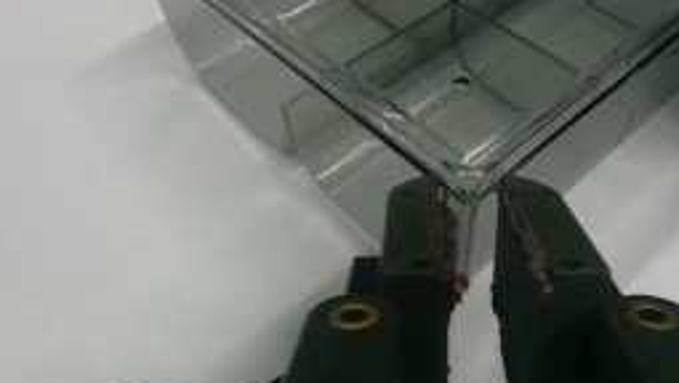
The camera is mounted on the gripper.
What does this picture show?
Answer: A dark two-fingered gripper is positioned at the corner of a clear plastic container with compartments, which rests on a white surface.
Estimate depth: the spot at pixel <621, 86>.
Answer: 117 mm
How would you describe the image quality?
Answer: The image is somewhat soft and low in resolution, with muted lighting.
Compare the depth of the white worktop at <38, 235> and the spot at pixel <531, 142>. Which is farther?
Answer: the white worktop at <38, 235>
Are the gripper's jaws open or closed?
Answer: Partly open
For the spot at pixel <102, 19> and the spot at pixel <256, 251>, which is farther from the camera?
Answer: the spot at pixel <102, 19>
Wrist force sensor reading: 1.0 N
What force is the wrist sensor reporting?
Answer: The wrist sensor is reporting a force of 1.0 N.
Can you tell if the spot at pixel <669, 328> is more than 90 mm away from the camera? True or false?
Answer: false
